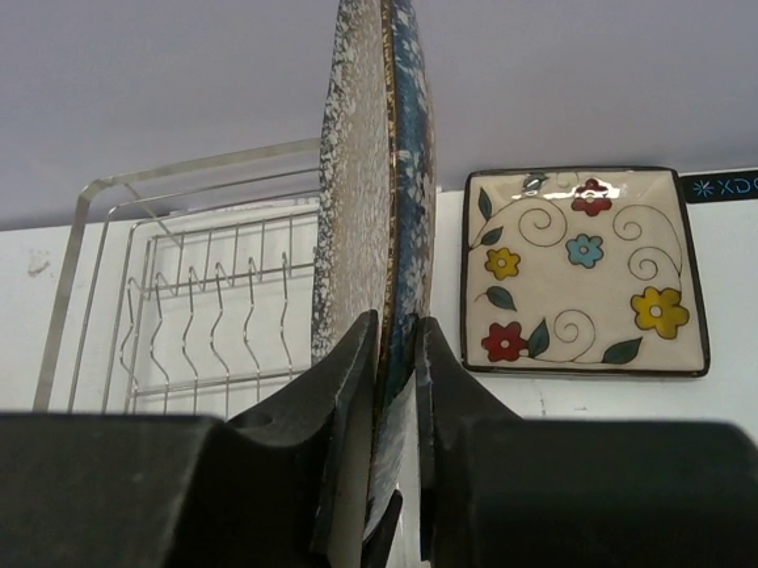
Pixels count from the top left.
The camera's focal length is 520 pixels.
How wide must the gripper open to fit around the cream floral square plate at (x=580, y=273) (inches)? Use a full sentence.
Side to side, the width of the cream floral square plate at (x=580, y=273) is about 8.3 in.
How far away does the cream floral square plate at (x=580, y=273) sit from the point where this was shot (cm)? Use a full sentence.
The cream floral square plate at (x=580, y=273) has a depth from the camera of 48.3 cm.
